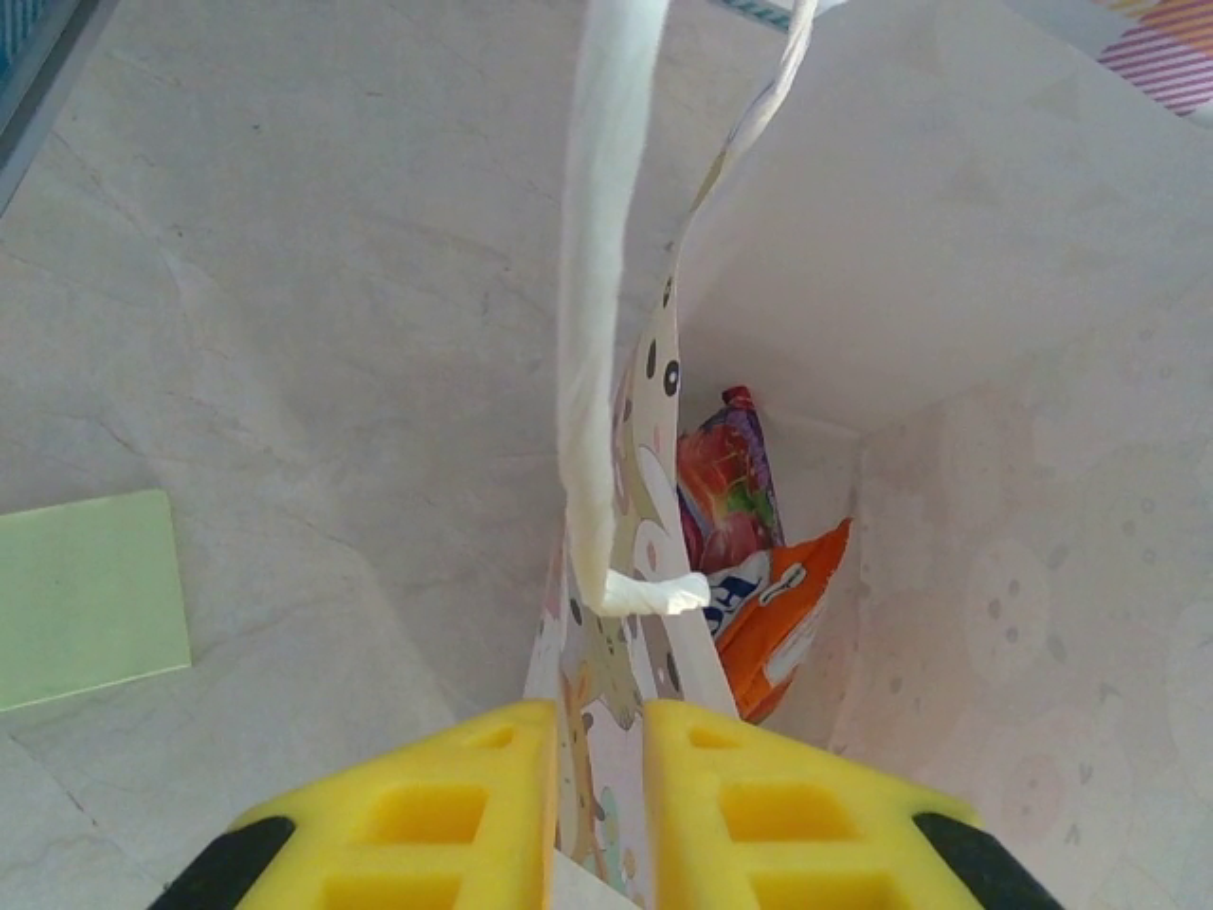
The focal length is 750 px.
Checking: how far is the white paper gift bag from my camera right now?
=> 8.7 inches
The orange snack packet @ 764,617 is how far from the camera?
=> 10.8 inches
